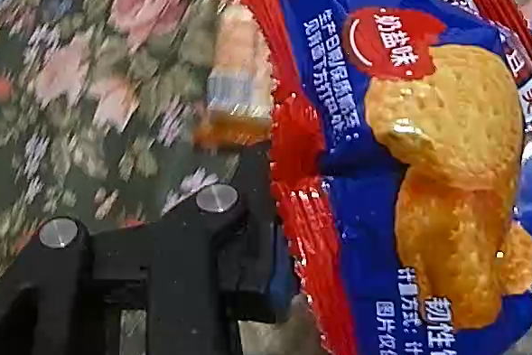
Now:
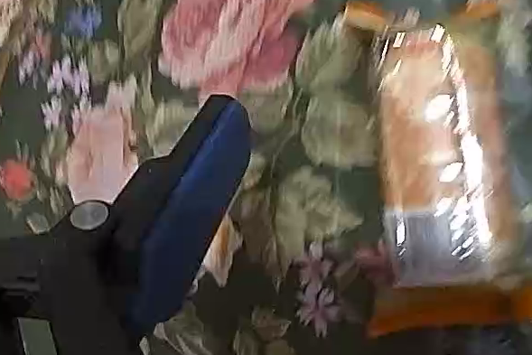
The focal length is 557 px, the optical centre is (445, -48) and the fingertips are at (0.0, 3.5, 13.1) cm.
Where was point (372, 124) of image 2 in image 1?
[214, 40]
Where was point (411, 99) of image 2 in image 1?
[234, 24]
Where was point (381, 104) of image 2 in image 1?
[219, 28]
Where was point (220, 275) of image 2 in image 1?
[121, 125]
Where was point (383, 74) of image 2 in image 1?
[222, 14]
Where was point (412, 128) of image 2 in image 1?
[232, 38]
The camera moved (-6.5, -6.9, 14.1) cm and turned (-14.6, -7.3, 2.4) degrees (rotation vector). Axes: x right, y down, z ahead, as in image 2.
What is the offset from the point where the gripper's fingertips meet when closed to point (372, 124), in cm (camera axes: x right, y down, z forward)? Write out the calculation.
Same point in image 1: (214, 40)
Lens distortion: noticeable, but triangulation still works here
With the camera's turn undone = (214, 40) rotated by (14.6, 7.3, -2.4) degrees = (296, -96)
Parallax in y = -96 - 124 = -220 px
Pixels from centre = -96 - (-48) = -48 px
Depth = (focal length * move down - pixels from centre * move ahead) / parallax = (557 * (-6.9) - (-48) * 14.1) / (-220) = (-3843.3 - (-676.8)) / (-220) = -3166.5 / (-220) = 14.4 cm
Right of the camera ~ -2.0 cm
Down from the camera ~ 4.6 cm
Offset = (right, down, depth) - fingertips = (-2.0, 4.6, 14.4) - (0.0, 3.5, 13.1) = (-2.0, 1.1, 1.3) cm
Would the fingertips close on that exact spot? maybe
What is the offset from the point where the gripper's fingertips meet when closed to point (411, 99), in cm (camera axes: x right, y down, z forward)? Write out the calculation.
Same point in image 1: (234, 24)
Lens distortion: noticeable, but triangulation still works here
With the camera's turn undone = (234, 24) rotated by (14.6, 7.3, -2.4) degrees = (313, -112)
Parallax in y = -112 - 99 = -211 px
Pixels from centre = -112 - (-48) = -64 px
Depth = (focal length * move down - pixels from centre * move ahead) / parallax = (557 * (-6.9) - (-64) * 14.1) / (-211) = (-3843.3 - (-902.4)) / (-211) = -2940.9 / (-211) = 13.9 cm
Right of the camera = (x - centre x) * depth / focal length = (411 - 445) * 13.9 / 557 = -0.8 cm
Down from the camera = (y - centre y) * depth / focal length = (99 - (-48)) * 13.9 / 557 = 3.7 cm
Offset = (right, down, depth) - fingertips = (-0.8, 3.7, 13.9) - (0.0, 3.5, 13.1) = (-0.8, 0.2, 0.8) cm
Would the fingertips close on that exact spot? maybe
